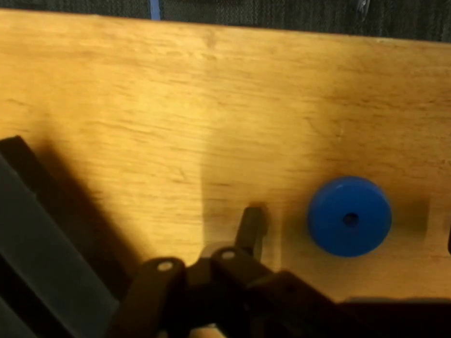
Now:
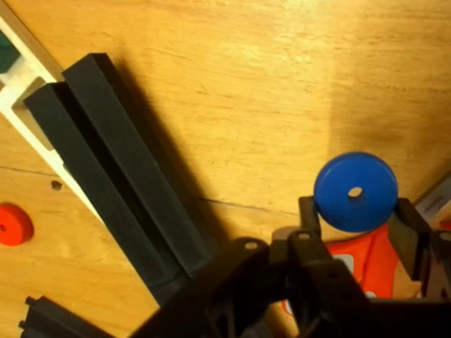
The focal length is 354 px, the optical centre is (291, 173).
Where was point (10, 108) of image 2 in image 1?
out of view
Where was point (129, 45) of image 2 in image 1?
[57, 117]
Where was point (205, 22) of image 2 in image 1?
[186, 83]
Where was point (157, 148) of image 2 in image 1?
[116, 275]
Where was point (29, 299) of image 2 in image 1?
out of view
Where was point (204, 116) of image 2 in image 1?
[184, 214]
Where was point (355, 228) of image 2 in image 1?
moved
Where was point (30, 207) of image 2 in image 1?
out of view
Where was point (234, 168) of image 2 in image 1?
hidden
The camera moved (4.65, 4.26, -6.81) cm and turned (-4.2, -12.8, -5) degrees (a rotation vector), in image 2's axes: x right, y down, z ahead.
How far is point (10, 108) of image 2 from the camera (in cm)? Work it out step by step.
Match in image 1: out of view, so can't triangulate
Depth by eye ≈ 25.3 cm
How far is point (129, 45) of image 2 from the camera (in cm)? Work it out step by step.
Match in image 1: (57, 117)
Lens distortion: small
Without the rotation = (57, 117) rotated by (4.2, 12.8, 5) degrees = (161, 82)
Parallax in y = 82 - 45 = 37 px
Pixels from centre = 82 - 173 = -91 px
Depth = (focal length · move down - pixels from centre · move ahead) / parallax = (354 · 4.26 - (-91) · (-6.81)) / 37 = (1508.04 - 619.71) / 37 = 888.33 / 37 = 24.0 cm
